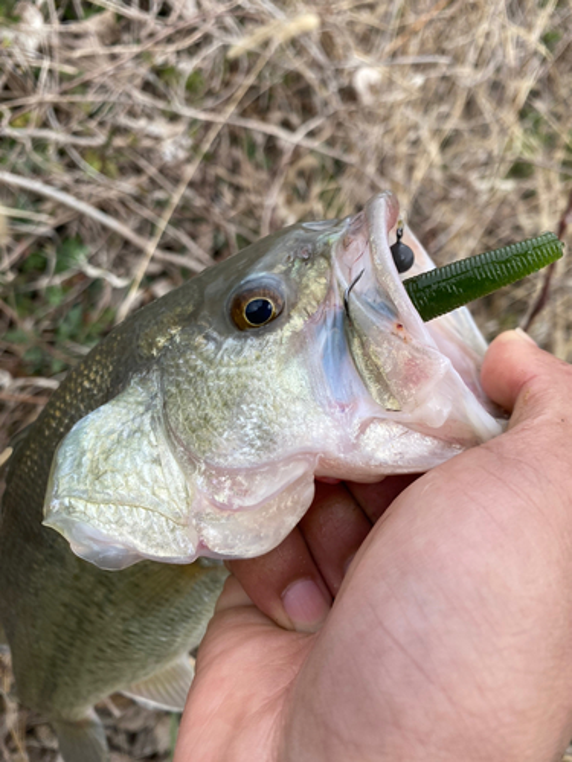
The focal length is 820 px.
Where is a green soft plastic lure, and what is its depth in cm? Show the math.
Pixel: (479, 275)
Edges: (412, 300), (562, 244)
Apparent size = sqrt((562 - 412)**2 + (300 - 244)**2) = 160 px
True size ~ 4.0 cm
Distance from the camera = focal length * true size / apparent size = 820 * 4.0 / 160 = 20.5 cm
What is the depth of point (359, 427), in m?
0.207
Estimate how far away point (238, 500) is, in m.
0.215
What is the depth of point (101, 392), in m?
0.245
